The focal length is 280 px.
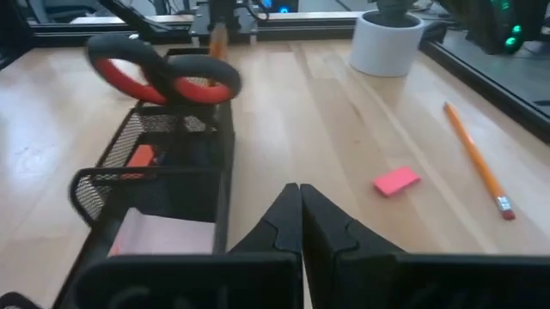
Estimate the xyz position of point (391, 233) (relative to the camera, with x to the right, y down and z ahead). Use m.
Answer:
(0.095, 0.063, 0.225)

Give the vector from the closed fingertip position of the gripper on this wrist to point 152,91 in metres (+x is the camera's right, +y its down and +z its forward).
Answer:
(-0.084, -0.057, 0.060)

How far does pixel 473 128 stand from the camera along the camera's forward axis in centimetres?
33.5

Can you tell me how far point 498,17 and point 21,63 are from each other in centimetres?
62.6

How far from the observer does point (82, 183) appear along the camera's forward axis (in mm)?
200

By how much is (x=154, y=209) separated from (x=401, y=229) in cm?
20.0

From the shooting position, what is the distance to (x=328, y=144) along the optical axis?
1.013 feet

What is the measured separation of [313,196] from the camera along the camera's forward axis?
0.304 feet

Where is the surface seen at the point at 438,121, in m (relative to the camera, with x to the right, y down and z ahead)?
(0.204, -0.042, 0.344)

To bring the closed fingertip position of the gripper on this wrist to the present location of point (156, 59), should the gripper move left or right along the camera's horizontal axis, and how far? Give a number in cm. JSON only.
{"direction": "left", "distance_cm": 6.4}

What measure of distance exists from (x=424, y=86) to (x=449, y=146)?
0.465 ft

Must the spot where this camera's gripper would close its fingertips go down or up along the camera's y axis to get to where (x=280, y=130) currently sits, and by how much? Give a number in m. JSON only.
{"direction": "up", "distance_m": 0.047}

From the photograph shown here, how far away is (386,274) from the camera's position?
4.4 centimetres

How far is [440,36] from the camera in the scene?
1.714ft

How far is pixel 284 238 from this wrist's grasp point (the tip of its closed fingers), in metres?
0.04

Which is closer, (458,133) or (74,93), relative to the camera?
(458,133)

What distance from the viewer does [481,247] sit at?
216 mm

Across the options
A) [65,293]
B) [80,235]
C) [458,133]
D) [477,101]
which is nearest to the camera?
[65,293]

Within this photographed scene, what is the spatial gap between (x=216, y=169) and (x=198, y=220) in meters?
0.05

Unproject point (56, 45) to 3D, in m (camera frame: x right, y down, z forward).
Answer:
(-0.391, -0.197, 0.500)

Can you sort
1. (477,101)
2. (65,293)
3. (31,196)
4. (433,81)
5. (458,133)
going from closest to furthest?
(65,293), (31,196), (458,133), (477,101), (433,81)

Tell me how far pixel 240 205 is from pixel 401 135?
206 mm

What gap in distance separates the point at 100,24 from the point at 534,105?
2.318ft

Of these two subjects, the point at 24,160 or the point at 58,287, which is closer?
the point at 58,287

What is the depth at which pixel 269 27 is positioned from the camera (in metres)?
0.54

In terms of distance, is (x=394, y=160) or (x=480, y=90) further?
(x=480, y=90)

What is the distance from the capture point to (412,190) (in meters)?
0.26
